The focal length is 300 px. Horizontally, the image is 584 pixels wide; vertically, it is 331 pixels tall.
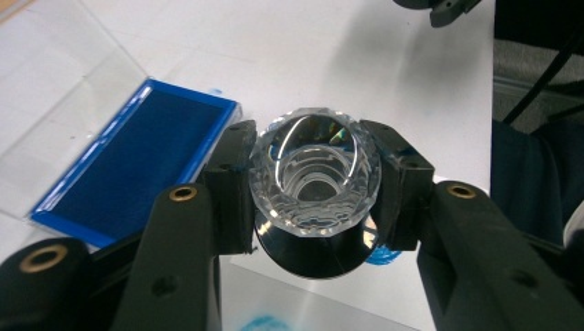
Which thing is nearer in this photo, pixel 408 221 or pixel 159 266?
pixel 159 266

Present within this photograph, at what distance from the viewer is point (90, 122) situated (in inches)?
9.81

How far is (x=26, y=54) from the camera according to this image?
29.6cm

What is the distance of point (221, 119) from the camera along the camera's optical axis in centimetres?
22.7

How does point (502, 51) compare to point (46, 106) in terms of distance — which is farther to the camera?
point (502, 51)

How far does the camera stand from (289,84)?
26.6 centimetres

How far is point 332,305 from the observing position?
0.565ft

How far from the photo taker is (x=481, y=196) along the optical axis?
7.5cm

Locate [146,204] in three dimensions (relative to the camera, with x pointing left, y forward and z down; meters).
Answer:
(0.094, 0.192, 0.025)

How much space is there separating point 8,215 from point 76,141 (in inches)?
2.65

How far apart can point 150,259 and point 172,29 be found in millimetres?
318

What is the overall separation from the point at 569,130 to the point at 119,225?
428 millimetres

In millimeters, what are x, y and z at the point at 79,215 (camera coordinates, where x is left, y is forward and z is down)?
(136, 189, 32)

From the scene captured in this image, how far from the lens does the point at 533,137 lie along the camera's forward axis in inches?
13.17

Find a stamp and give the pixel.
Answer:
(314, 181)

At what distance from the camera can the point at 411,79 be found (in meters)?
0.266

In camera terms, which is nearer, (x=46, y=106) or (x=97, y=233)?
(x=97, y=233)

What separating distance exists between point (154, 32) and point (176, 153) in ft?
0.577
